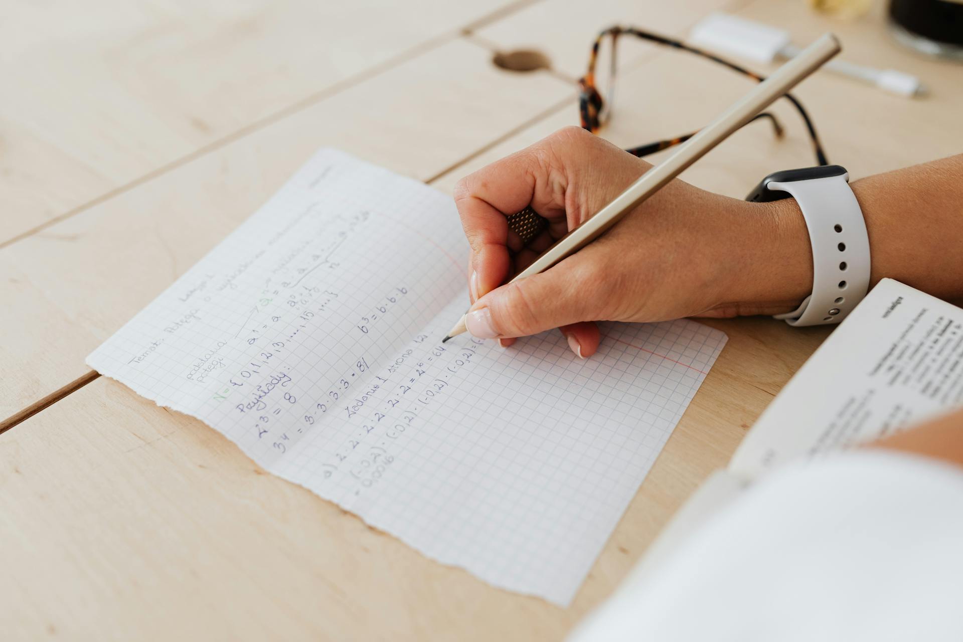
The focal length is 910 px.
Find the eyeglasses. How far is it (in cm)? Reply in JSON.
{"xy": [604, 107], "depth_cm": 49.9}
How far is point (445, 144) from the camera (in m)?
0.480
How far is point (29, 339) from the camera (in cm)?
38.6
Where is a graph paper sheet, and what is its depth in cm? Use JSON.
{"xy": [405, 395], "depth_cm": 35.9}
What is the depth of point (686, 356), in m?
0.369
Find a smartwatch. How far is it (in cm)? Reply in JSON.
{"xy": [824, 239], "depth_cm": 36.4}
